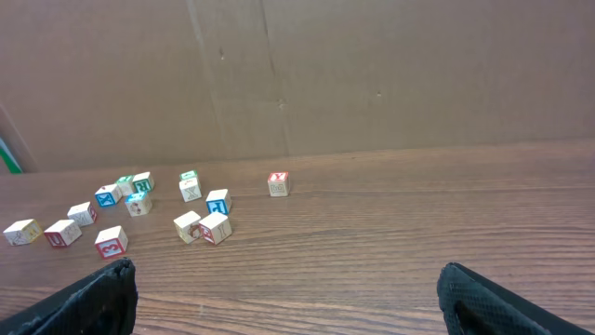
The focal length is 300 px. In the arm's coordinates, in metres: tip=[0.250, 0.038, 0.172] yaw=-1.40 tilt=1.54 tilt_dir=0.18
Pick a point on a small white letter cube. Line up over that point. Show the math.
Small white letter cube: pixel (216, 227)
Going straight down, the gripper lands: below the image
Offset right in the image: about -0.135 m
Offset up in the image: about 0.261 m
Image right, in the arm's axes = (cos(yaw), sin(yaw)) = (cos(-1.40), sin(-1.40)) = (0.170, -0.985)
Image up, in the arm's axes = (-sin(yaw), cos(yaw)) = (0.985, 0.170)
Move = offset right * image right + offset up * image up = -0.135 * (0.170, -0.985) + 0.261 * (0.985, 0.170) = (0.234, 0.177) m
Goal = tip + move = (0.250, 0.038) + (0.234, 0.177) = (0.484, 0.215) m
Distance to move = sqrt(0.234^2 + 0.177^2) = 0.293 m
Lined up to begin with (within 0.02 m)? 0.293 >= 0.02, so no
